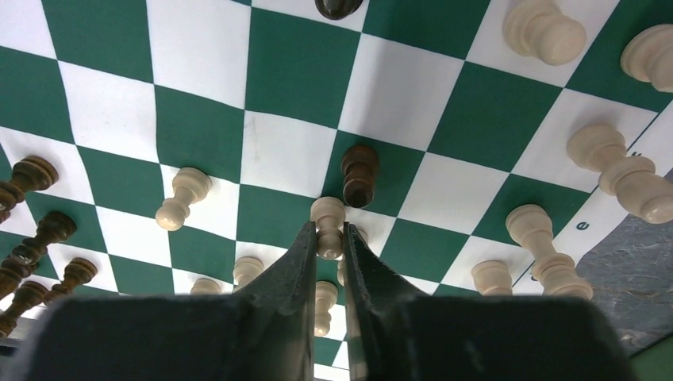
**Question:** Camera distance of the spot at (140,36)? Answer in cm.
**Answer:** 12.2 cm.

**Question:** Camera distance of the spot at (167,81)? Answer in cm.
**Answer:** 13.0 cm.

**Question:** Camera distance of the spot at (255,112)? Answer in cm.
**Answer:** 13.5 cm.

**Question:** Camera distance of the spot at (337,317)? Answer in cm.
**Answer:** 21.2 cm.

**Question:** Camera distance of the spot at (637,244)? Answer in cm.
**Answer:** 16.0 cm.

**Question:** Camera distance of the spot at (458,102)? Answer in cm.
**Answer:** 12.6 cm.

